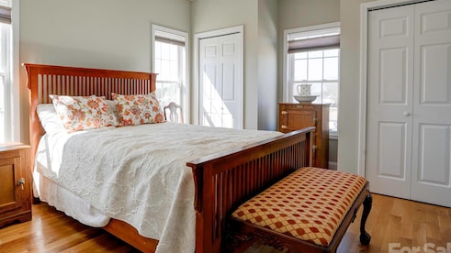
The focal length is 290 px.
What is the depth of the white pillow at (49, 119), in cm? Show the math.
Edges: (42, 104), (55, 133)
True size ≈ 32.6 cm
Apparent size = √((55 - 42)² + (133 - 104)²) = 32 px
Distance from the camera = focal length · true size / apparent size = 290 · 32.6 / 32 = 295.4 cm
